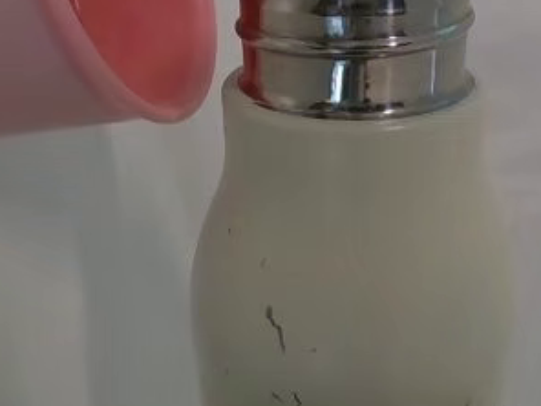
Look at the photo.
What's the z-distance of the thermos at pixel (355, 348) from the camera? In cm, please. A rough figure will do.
About 12 centimetres.

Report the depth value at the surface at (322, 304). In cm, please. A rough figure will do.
About 12 centimetres.

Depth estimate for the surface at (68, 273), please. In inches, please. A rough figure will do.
About 10 inches.

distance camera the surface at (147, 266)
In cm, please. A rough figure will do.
About 29 centimetres.

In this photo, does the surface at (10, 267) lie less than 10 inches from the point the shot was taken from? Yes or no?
Yes.

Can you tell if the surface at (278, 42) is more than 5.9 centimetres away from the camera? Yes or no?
Yes.

